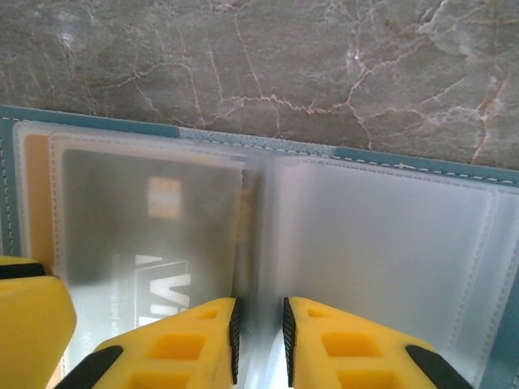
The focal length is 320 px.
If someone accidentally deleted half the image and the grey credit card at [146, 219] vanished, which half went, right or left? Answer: left
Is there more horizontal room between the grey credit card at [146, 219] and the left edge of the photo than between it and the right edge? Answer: no
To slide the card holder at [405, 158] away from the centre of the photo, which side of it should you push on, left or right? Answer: left
